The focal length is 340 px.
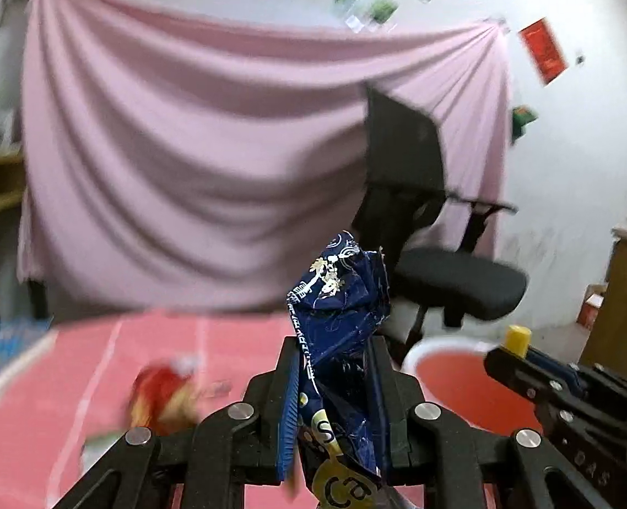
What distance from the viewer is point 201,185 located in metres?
0.98

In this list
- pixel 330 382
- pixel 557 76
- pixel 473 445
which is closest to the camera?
pixel 473 445

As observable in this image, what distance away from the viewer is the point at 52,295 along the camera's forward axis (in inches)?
38.17

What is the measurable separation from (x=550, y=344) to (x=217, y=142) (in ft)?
6.38

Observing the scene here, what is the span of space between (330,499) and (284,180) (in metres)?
1.02

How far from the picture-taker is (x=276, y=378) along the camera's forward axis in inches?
3.72

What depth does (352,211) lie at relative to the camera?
1.16 meters

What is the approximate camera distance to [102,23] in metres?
0.73

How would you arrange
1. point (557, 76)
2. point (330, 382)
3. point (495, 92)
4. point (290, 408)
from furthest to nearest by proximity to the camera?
point (557, 76)
point (495, 92)
point (330, 382)
point (290, 408)

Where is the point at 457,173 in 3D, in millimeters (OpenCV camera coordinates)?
(564, -325, 1226)

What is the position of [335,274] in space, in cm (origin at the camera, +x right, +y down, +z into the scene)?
(0.9, 0.8, 13.7)

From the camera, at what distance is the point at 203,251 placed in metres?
1.03

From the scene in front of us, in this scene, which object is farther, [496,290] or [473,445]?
[496,290]

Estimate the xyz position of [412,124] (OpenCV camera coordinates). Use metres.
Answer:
(0.329, -0.438, 1.043)

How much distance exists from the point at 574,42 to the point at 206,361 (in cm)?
238.3

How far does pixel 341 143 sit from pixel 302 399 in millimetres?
1074

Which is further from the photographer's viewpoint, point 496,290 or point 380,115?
point 380,115

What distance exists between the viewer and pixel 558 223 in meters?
1.54

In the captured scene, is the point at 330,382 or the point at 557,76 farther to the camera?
the point at 557,76

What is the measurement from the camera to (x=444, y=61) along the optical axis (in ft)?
3.66

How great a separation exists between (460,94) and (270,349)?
4.106 feet

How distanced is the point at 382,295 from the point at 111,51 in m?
1.15

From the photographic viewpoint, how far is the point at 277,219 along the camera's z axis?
109.7 cm
